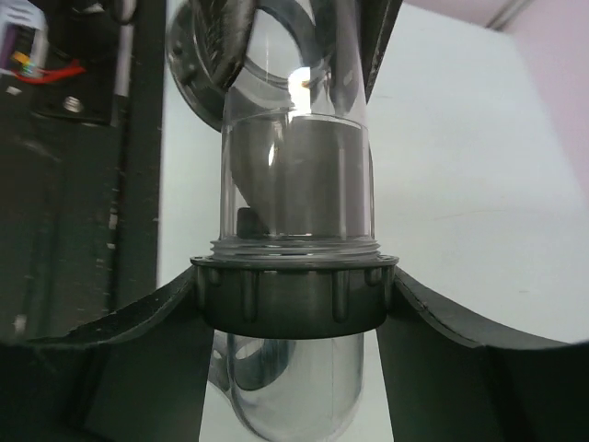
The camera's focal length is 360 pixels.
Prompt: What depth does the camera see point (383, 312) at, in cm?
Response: Approximately 11.3 centimeters.

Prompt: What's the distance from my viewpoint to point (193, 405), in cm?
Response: Approximately 10.9 centimeters.

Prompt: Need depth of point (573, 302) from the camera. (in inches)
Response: Approximately 20.1 inches.

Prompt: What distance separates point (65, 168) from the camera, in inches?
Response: Approximately 13.5 inches.

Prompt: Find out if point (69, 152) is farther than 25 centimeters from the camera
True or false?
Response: True.

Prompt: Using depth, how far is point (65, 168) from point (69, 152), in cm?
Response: Approximately 1.9 centimeters.

